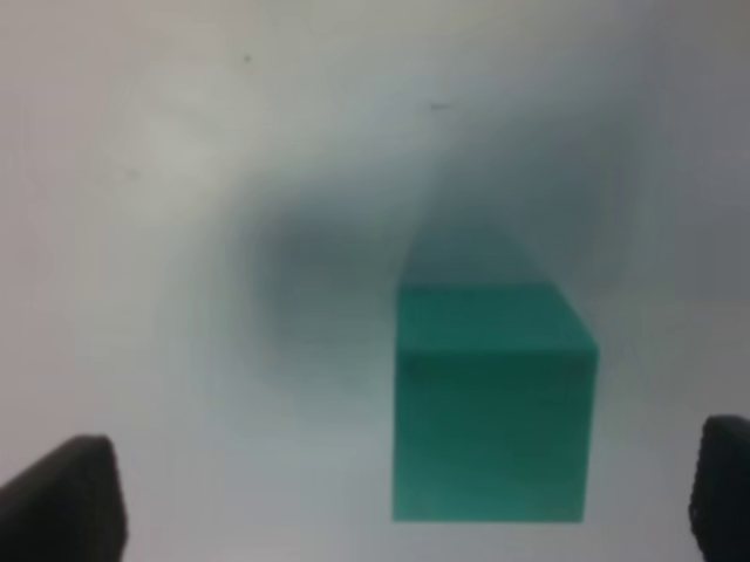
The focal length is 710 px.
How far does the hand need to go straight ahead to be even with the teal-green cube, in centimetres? 1.7
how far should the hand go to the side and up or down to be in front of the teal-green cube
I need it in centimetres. right 2.0 / up 0.9
